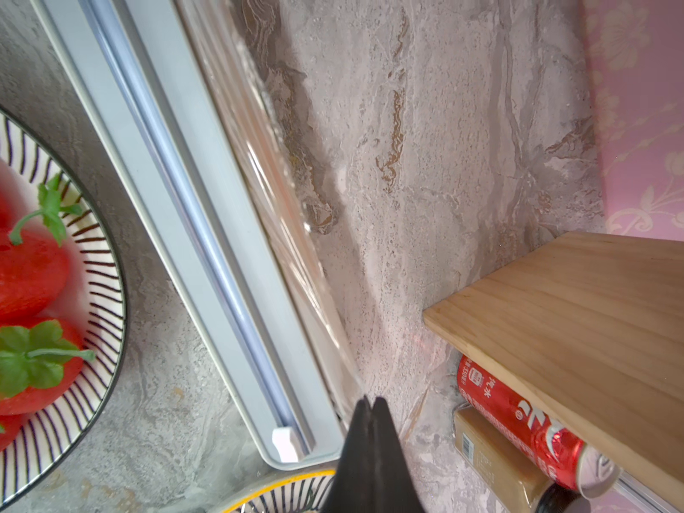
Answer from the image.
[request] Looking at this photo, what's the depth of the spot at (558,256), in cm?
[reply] 25.4 cm
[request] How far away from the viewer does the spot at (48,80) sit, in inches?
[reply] 6.2 in
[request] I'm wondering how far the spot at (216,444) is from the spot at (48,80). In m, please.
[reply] 0.222 m
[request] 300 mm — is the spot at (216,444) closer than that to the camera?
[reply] Yes
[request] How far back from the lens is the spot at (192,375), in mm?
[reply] 201 mm
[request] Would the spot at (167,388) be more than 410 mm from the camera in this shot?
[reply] No
